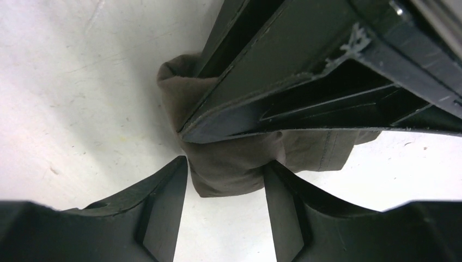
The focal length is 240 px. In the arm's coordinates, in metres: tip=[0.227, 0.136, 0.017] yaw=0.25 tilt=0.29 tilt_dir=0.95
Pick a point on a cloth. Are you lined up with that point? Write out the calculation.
Cloth: pixel (226, 162)
Going straight down, the gripper lands at: (224, 159)
Offset right in the picture ≈ -0.003 m
Offset up in the picture ≈ 0.020 m
Picture right, in the arm's axes = (cos(yaw), sin(yaw)) = (cos(0.25), sin(0.25)) = (0.969, 0.247)
Picture up, in the arm's axes = (-sin(yaw), cos(yaw)) = (-0.247, 0.969)
Move = offset right × picture right + offset up × picture up = -0.003 × (0.969, 0.247) + 0.020 × (-0.247, 0.969) = (-0.008, 0.019) m
New position = tip + move = (0.227, 0.136) + (-0.008, 0.019) = (0.219, 0.155) m
Length of the move = √((-0.008)² + 0.019²) = 0.021 m
Lined up (within 0.02 m)? 0.021 ≥ 0.02, so no
